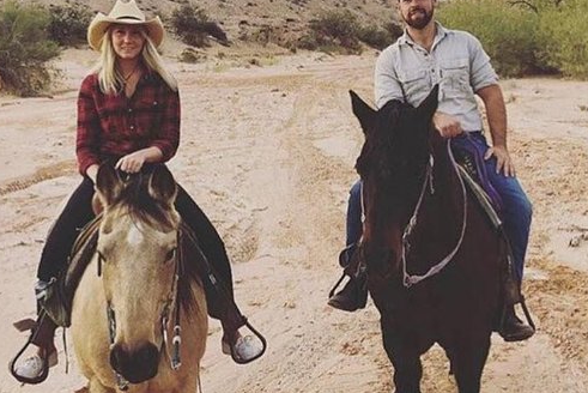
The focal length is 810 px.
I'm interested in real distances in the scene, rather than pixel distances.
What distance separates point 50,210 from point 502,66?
19.4m

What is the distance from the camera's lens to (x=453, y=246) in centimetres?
413

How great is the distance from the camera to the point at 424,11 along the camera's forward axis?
4706 mm

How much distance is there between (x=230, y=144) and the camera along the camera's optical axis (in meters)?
15.3

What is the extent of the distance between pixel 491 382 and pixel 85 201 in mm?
3241

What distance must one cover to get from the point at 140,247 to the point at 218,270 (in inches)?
62.2

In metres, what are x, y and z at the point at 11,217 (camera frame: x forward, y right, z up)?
(10.18, -3.56, -0.26)

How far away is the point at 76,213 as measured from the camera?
453 centimetres

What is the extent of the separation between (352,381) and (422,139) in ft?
9.55

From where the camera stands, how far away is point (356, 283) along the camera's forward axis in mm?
5027

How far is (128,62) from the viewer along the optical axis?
4496 millimetres

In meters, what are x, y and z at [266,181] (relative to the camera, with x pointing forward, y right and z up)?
(12.46, -0.42, 0.23)

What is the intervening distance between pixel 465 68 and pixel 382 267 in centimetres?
183

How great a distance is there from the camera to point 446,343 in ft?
14.4

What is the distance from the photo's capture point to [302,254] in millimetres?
9122

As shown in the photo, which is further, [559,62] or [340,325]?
[559,62]

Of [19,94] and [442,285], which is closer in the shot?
[442,285]

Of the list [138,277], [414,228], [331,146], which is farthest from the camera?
[331,146]

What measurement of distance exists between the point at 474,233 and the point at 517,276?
70 cm

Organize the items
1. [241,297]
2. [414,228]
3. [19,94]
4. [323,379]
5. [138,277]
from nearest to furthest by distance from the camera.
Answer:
[138,277] → [414,228] → [323,379] → [241,297] → [19,94]

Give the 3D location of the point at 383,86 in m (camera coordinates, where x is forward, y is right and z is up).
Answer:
(4.81, 0.53, 0.65)

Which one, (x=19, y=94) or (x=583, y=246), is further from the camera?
(x=19, y=94)

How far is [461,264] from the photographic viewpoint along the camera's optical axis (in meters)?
4.19
